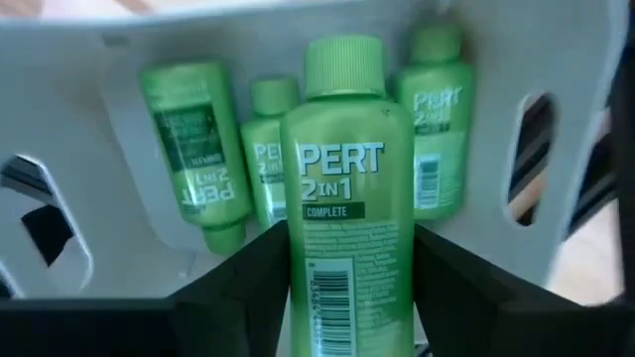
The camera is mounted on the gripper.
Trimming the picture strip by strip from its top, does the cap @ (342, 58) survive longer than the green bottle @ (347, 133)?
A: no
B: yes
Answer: A
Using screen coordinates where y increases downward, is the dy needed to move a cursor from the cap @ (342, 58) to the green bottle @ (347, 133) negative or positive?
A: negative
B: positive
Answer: B
